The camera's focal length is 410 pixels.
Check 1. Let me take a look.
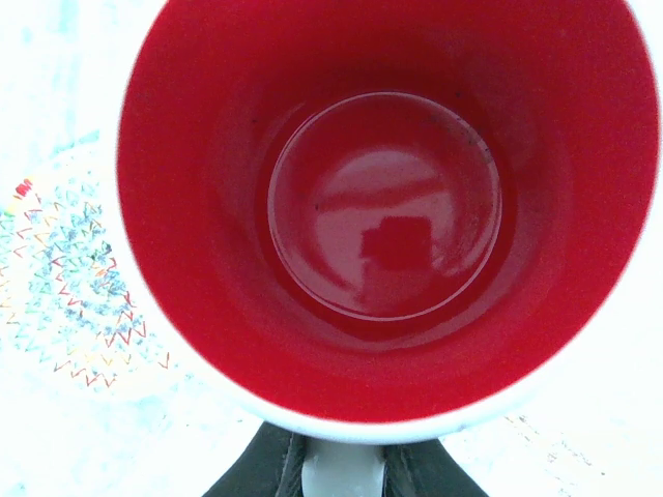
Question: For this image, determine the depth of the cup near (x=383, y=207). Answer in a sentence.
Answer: The depth of the cup near (x=383, y=207) is 0.130 m.

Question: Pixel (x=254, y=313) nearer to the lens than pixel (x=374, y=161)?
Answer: Yep

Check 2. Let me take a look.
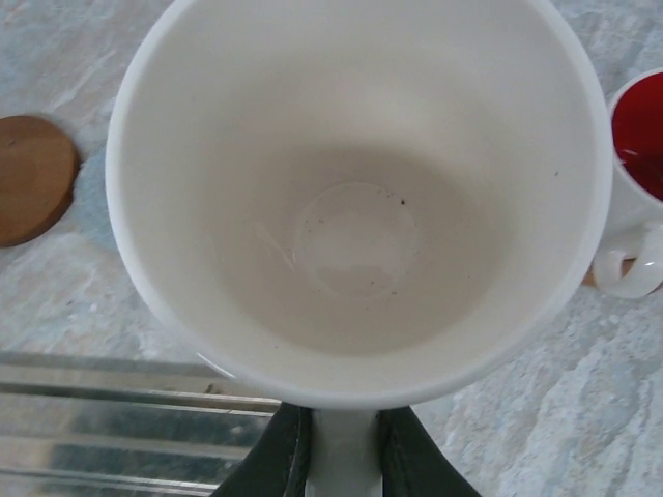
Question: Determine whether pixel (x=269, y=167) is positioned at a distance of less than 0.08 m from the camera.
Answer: Nope

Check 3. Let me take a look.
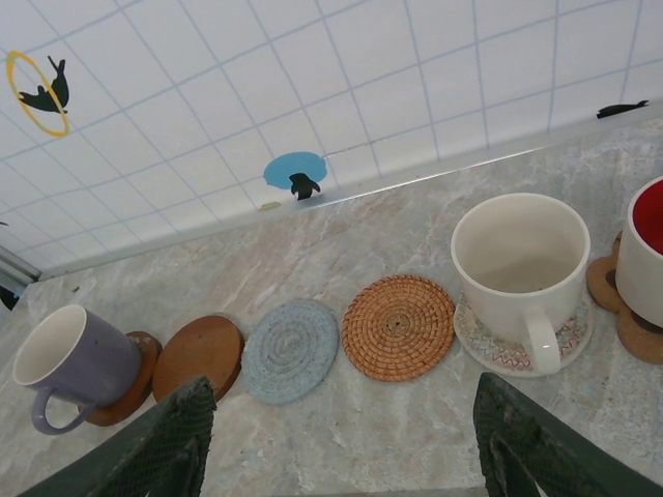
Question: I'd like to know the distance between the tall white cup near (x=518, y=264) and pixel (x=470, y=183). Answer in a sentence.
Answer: A string stretched from the tall white cup near (x=518, y=264) to pixel (x=470, y=183) would measure 0.154 m.

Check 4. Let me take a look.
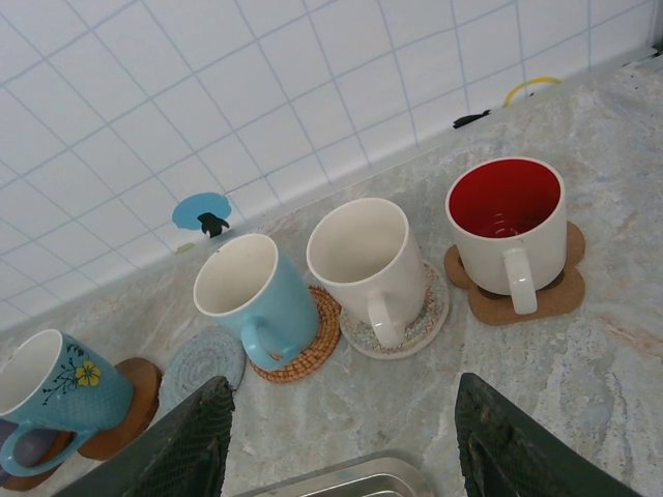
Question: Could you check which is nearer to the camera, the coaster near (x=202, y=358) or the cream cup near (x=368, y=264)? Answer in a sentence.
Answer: Comparing the coaster near (x=202, y=358) and the cream cup near (x=368, y=264), the smaller distance from the camera belongs to the cream cup.

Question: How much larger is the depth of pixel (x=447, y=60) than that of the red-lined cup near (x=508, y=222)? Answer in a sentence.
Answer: The depth of pixel (x=447, y=60) exceeds that of the red-lined cup near (x=508, y=222) by 0.115 m.

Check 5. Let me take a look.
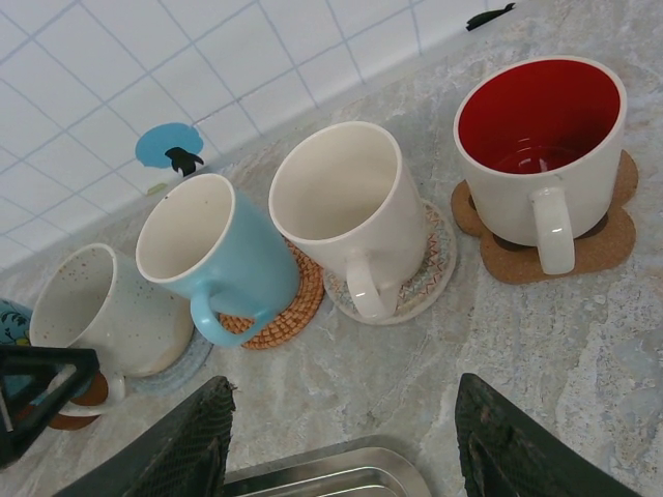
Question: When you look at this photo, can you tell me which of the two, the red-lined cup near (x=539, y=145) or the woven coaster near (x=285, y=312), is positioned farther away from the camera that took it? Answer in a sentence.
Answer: For the red-lined cup near (x=539, y=145) versus the woven coaster near (x=285, y=312), the deeper object is the woven coaster.

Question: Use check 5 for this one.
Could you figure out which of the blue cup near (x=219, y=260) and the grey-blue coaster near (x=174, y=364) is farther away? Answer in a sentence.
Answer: Between the blue cup near (x=219, y=260) and the grey-blue coaster near (x=174, y=364), the object deeper in the scene is the grey-blue coaster.

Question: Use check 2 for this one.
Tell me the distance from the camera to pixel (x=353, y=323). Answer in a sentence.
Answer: Pixel (x=353, y=323) appears at a camera distance of 0.129 m.

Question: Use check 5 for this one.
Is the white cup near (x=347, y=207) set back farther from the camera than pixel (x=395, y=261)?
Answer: Yep

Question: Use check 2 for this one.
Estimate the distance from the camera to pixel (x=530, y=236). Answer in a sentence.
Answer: Pixel (x=530, y=236) is at a depth of 0.079 m.

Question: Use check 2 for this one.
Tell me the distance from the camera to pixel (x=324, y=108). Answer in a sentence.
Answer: Relative to the camera, pixel (x=324, y=108) sits at a depth of 0.106 m.

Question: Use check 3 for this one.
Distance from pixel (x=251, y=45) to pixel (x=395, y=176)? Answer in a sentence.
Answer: The direct distance between pixel (x=395, y=176) and pixel (x=251, y=45) works out to 0.233 m.

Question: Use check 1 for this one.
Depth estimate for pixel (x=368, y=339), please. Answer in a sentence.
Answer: The depth of pixel (x=368, y=339) is 0.120 m.

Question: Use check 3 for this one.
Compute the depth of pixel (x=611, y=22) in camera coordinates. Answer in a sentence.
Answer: The distance between the lens and pixel (x=611, y=22) is 0.390 m.

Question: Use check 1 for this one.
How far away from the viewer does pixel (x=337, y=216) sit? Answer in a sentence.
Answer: The camera's distance to pixel (x=337, y=216) comes out to 0.131 m.

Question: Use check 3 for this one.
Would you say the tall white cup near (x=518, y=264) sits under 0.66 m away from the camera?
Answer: Yep

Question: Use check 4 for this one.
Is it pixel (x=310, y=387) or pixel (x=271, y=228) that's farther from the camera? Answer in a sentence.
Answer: Between pixel (x=310, y=387) and pixel (x=271, y=228), the greater distance from the camera belongs to pixel (x=271, y=228).

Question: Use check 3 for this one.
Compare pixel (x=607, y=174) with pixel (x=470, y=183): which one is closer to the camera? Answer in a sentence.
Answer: Of pixel (x=607, y=174) and pixel (x=470, y=183), nearest the camera position is pixel (x=607, y=174).

